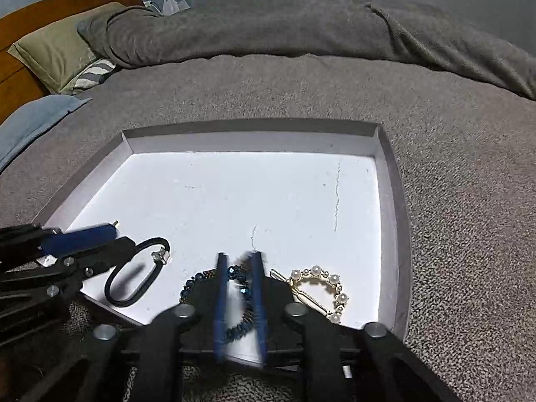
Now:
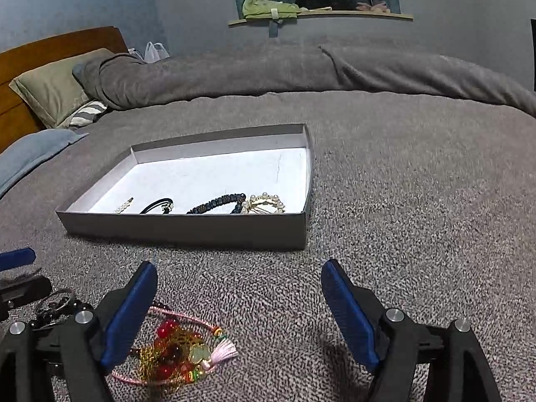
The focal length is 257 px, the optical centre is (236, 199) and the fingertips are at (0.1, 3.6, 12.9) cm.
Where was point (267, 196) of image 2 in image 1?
[320, 272]
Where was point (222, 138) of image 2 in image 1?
[249, 130]
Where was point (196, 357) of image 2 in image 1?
out of view
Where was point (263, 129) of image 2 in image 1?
[311, 123]
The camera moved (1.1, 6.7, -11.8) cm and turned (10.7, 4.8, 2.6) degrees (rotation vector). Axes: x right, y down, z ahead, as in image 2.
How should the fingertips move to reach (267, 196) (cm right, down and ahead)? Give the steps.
Match in image 1: (320, 272)
Lens distortion: small
With the camera's turn undone = (320, 272) rotated by (-10.7, -4.8, -2.6) degrees = (306, 321)
Parallax in y = 321 - 196 = 125 px
Pixels from centre = 321 - 199 = 122 px
Depth = (focal length * move down - pixels from centre * move ahead) / parallax = (257 * 6.7 - 122 * (-11.8)) / 125 = (1721.9 - (-1439.6)) / 125 = 3161.5 / 125 = 25.3 cm
Right of the camera = (x - centre x) * depth / focal length = (267 - 236) * 25.3 / 257 = 3.1 cm
Down from the camera = (y - centre y) * depth / focal length = (196 - 199) * 25.3 / 257 = -0.3 cm
Offset = (right, down, depth) - fingertips = (3.1, -0.3, 25.3) - (0.1, 3.6, 12.9) = (3.0, -3.9, 12.4) cm
Would closing now pinch that exact spot? no
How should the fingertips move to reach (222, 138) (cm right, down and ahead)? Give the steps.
Match in image 1: (249, 130)
Lens distortion: small
With the camera's turn undone = (249, 130) rotated by (-10.7, -4.8, -2.6) degrees = (225, 180)
Parallax in y = 180 - 138 = 42 px
Pixels from centre = 180 - 199 = -19 px
Depth = (focal length * move down - pixels from centre * move ahead) / parallax = (257 * 6.7 - (-19) * (-11.8)) / 42 = (1721.9 - 224.2) / 42 = 1497.7 / 42 = 35.7 cm
Right of the camera = (x - centre x) * depth / focal length = (222 - 236) * 35.7 / 257 = -1.9 cm
Down from the camera = (y - centre y) * depth / focal length = (138 - 199) * 35.7 / 257 = -8.5 cm
Offset = (right, down, depth) - fingertips = (-1.9, -8.5, 35.7) - (0.1, 3.6, 12.9) = (-2.0, -12.1, 22.8) cm
Would closing now pinch that exact spot? no
